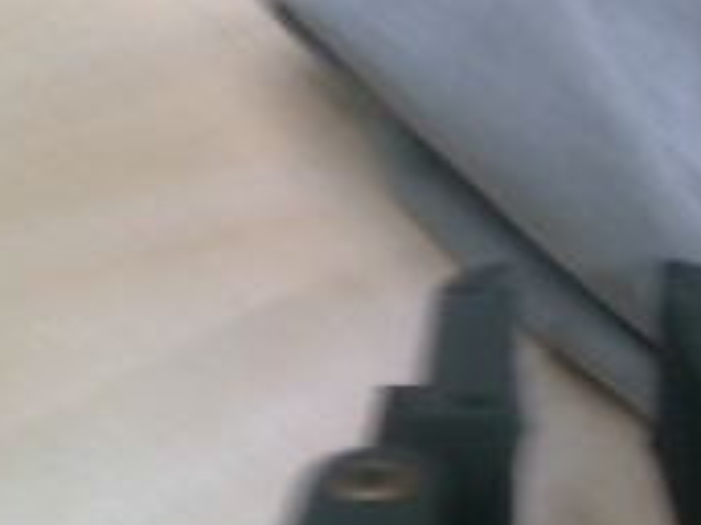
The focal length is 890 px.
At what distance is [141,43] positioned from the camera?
0.482 feet

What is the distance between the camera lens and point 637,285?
4.06 inches

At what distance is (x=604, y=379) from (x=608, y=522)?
0.93 inches

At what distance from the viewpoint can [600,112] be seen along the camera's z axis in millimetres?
115

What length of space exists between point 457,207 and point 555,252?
0.02m

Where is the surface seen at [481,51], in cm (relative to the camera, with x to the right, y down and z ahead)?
(1.8, -2.9, 12.0)

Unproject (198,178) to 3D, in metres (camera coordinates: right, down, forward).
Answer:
(-0.022, -0.012, 0.137)

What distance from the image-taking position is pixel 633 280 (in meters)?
0.10

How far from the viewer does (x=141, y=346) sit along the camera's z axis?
0.410 feet

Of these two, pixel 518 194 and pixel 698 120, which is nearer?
pixel 518 194

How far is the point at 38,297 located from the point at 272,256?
0.03 meters

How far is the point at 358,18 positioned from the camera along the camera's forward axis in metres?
0.12

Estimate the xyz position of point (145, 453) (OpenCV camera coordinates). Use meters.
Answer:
(-0.025, 0.024, 0.118)

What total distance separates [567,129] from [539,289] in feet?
0.07

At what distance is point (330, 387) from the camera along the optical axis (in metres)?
0.12

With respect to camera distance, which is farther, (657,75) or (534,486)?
(657,75)

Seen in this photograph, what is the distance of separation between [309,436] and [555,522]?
0.04 m

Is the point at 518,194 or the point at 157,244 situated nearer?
the point at 518,194

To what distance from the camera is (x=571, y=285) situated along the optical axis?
0.11m

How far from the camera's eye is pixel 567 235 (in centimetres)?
10.7

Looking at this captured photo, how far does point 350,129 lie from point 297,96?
0.01 m
